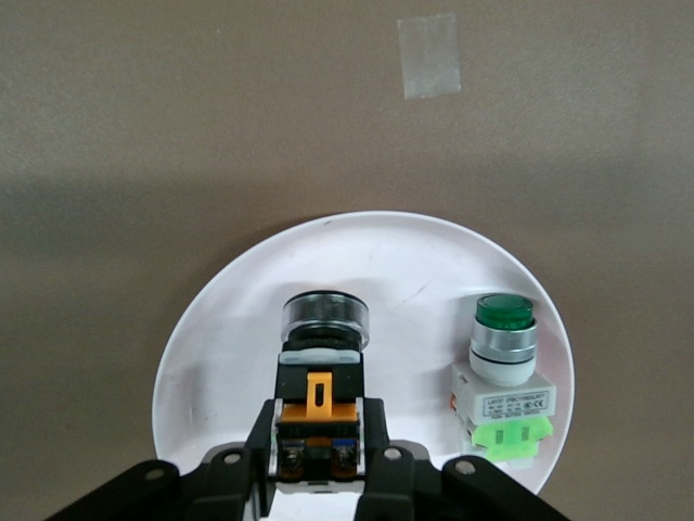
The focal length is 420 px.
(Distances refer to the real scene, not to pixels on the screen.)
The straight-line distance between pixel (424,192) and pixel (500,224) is 38mm.
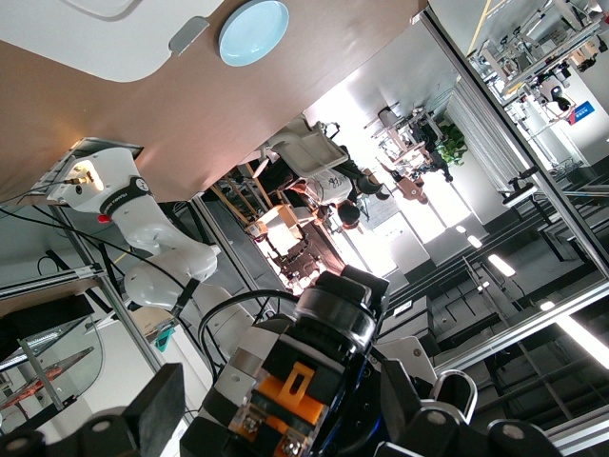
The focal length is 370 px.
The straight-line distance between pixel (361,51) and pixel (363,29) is 149mm.
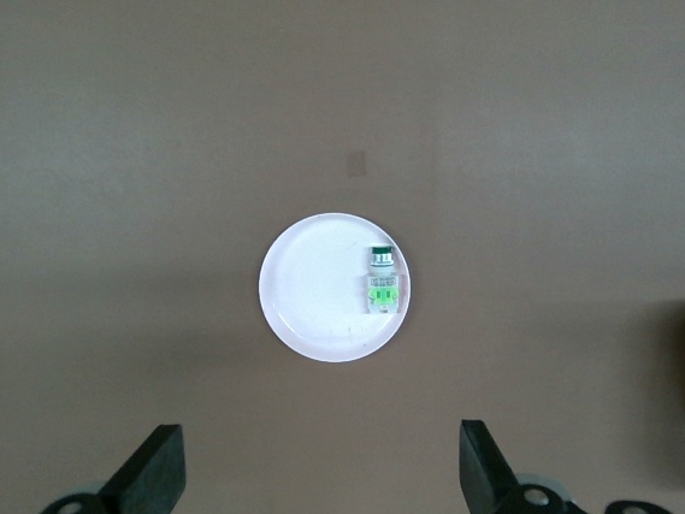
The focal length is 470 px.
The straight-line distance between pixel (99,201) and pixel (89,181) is 28mm.
